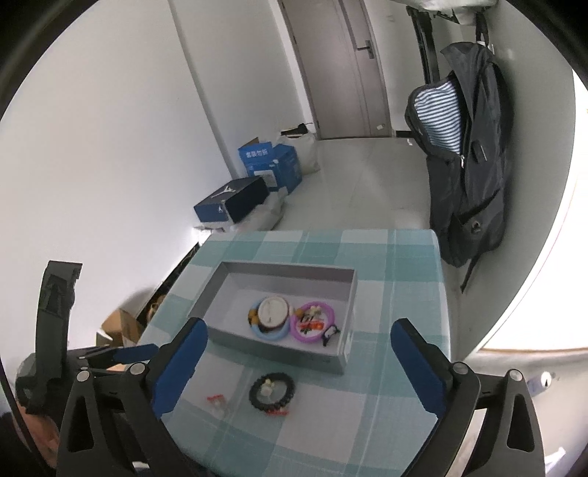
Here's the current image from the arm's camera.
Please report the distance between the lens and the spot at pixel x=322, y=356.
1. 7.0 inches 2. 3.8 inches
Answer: 1. 7.0 inches
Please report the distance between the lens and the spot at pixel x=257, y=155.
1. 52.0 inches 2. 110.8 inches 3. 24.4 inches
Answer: 1. 52.0 inches
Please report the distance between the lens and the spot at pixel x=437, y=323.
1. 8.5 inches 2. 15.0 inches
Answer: 1. 8.5 inches
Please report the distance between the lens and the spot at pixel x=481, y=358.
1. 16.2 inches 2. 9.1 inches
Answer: 1. 16.2 inches
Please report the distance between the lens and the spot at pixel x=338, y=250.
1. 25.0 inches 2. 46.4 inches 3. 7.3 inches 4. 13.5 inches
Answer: 4. 13.5 inches
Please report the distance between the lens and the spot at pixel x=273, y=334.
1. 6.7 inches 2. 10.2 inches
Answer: 2. 10.2 inches
